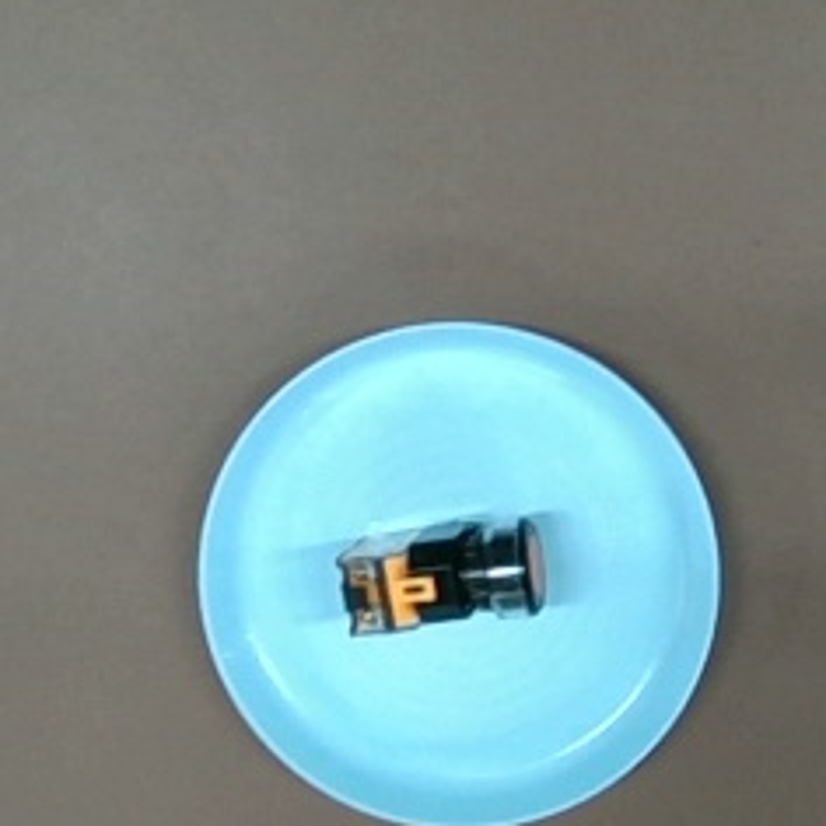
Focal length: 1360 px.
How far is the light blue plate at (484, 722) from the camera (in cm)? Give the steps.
Real size ≈ 18.5 cm
Edges: (201, 575), (719, 575)
Size in the image = 719 - 201 = 518 px
Distance = focal length * real size / size in the image = 1360 * 18.5 / 518 = 48.6 cm
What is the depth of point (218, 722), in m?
0.517
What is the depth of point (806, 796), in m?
0.509
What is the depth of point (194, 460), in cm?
49.7
